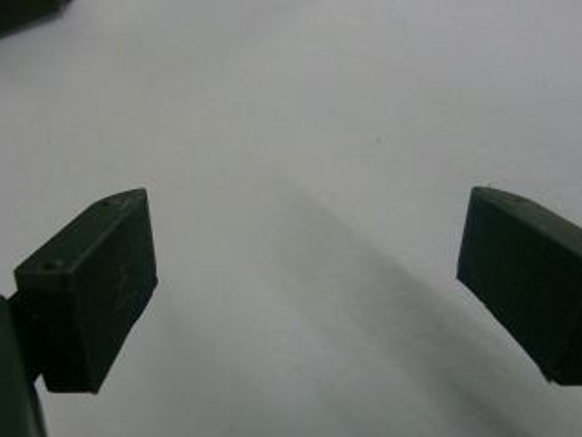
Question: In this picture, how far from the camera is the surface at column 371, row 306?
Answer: The surface at column 371, row 306 sits about 13.5 centimeters away.

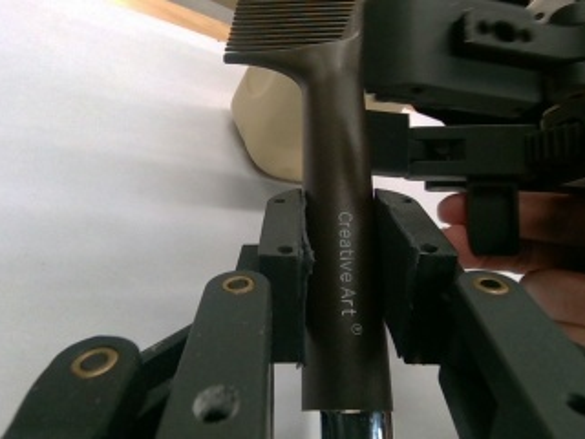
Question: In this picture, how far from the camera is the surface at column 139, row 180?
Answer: The surface at column 139, row 180 sits about 21.3 centimeters away.

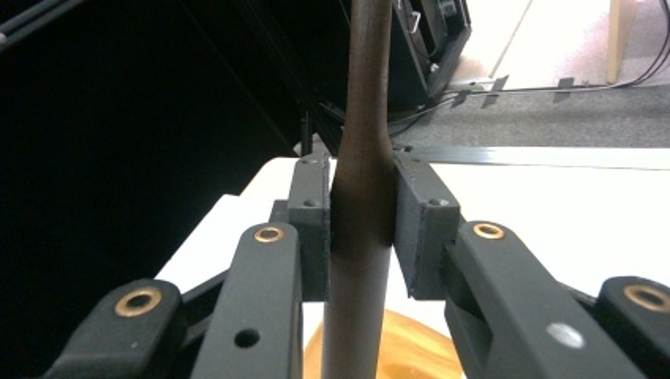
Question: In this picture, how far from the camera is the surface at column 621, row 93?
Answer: The surface at column 621, row 93 sits about 119.0 centimeters away.

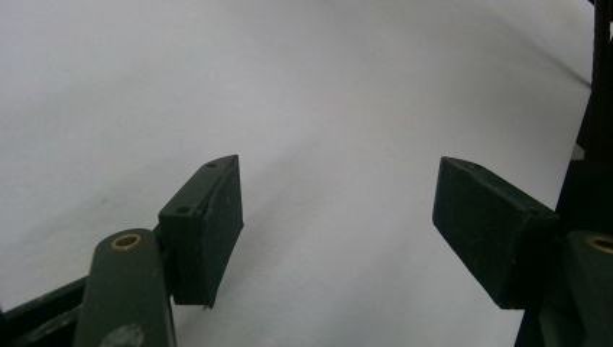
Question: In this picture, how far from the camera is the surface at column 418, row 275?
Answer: The surface at column 418, row 275 sits about 16.2 centimeters away.

